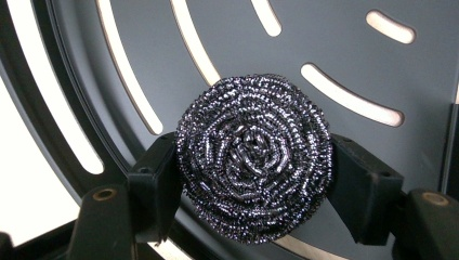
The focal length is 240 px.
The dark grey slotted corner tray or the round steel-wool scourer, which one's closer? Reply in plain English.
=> Between the round steel-wool scourer and the dark grey slotted corner tray, the lens is nearest to the round steel-wool scourer.
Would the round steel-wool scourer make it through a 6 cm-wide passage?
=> yes
